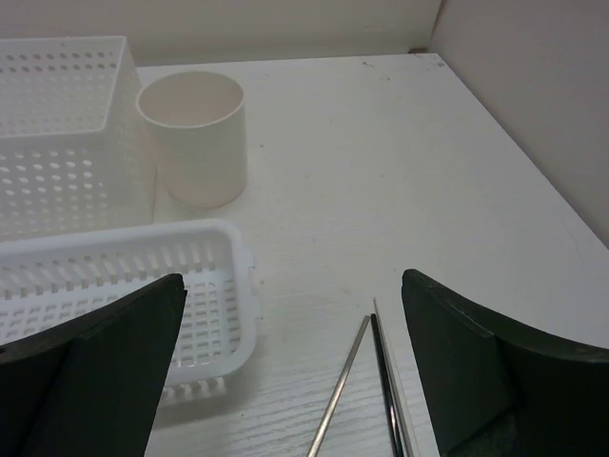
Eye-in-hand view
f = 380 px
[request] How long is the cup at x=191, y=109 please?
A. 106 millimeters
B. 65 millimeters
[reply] A.
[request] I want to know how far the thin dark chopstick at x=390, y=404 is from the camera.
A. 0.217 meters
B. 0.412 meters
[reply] A.
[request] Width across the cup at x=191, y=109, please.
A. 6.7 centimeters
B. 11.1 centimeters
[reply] A.
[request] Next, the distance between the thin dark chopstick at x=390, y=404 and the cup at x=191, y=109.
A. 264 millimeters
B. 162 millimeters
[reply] A.
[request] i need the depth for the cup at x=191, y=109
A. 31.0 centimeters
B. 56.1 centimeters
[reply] A.
